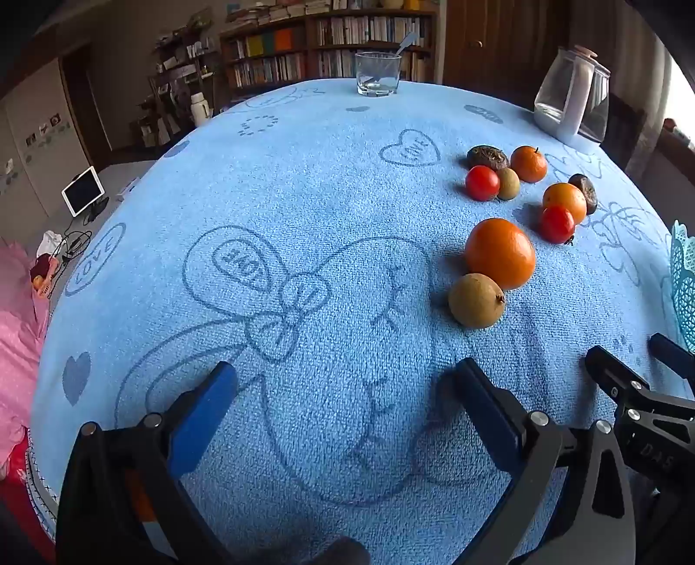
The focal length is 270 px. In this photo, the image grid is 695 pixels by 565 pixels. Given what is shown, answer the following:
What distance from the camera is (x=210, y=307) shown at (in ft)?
0.424

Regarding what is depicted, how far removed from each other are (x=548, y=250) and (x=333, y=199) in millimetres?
163

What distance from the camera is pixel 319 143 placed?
0.234 metres

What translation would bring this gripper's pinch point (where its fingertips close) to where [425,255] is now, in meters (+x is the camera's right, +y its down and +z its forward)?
(0.047, -0.053, 0.018)

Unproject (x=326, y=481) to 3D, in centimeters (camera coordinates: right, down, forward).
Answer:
(-0.7, 7.5, 8.2)

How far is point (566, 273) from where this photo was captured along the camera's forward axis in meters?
0.138

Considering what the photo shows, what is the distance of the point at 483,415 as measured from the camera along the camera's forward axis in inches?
3.04

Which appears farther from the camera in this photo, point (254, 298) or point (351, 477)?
point (254, 298)

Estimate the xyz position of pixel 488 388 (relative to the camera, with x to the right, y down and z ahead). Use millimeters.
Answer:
(51, 36, 80)

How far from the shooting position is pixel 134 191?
0.682ft

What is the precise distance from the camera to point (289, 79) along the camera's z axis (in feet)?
5.011

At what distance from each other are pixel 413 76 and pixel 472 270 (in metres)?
1.757

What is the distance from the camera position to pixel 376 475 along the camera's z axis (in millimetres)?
83

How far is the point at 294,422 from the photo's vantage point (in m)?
0.097

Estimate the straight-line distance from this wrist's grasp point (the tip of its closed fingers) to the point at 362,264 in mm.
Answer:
50

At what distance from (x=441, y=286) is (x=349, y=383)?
7.1cm

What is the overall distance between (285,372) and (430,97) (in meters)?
0.459

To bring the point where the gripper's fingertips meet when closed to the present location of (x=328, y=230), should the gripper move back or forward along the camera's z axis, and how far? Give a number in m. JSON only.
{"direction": "forward", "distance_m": 0.032}

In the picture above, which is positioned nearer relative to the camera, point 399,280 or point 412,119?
point 399,280

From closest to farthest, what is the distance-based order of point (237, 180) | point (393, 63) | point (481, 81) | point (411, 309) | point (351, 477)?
point (351, 477) < point (411, 309) < point (237, 180) < point (393, 63) < point (481, 81)

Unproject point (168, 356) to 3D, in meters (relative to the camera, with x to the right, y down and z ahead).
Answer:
(-0.090, 0.036, 0.111)

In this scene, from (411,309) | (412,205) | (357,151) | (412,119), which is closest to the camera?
(411,309)

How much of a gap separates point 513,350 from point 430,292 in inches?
2.11

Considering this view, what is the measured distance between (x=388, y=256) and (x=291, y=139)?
182mm

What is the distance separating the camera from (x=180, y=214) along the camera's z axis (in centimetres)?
17.6

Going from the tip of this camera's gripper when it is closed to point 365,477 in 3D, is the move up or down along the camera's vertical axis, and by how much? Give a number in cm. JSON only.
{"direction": "down", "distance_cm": 3.8}

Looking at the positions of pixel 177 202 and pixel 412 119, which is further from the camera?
pixel 412 119
